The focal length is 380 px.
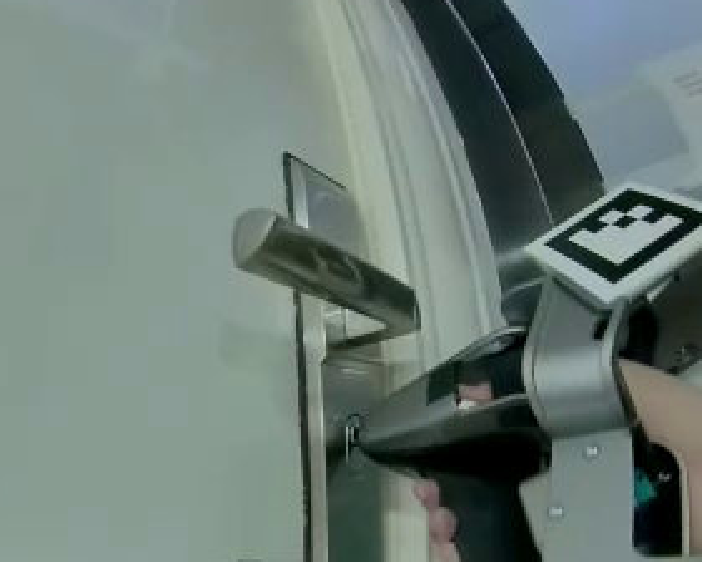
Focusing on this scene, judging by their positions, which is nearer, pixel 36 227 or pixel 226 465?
pixel 36 227

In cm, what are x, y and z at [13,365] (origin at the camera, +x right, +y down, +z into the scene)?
(-14.3, 2.9, 11.9)

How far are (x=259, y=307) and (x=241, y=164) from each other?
11.6cm

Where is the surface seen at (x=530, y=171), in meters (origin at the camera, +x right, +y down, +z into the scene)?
(0.351, -0.218, 0.772)

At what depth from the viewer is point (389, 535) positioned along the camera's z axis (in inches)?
10.37

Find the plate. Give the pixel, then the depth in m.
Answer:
(322, 382), 0.259 m

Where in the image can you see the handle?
[322, 267]

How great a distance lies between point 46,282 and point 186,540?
0.152m

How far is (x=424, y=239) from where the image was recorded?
0.411 meters

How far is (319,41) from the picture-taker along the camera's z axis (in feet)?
1.662

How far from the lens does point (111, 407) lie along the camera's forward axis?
147 mm

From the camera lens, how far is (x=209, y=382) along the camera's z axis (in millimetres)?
196

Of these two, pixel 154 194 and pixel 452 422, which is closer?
pixel 452 422

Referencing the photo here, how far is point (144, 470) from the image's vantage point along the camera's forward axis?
0.484ft

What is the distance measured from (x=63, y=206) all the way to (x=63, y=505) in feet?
0.501

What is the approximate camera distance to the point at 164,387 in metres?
0.173

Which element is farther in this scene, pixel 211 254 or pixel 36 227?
pixel 211 254

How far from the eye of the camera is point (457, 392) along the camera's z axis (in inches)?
6.66

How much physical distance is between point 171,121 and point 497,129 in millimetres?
718
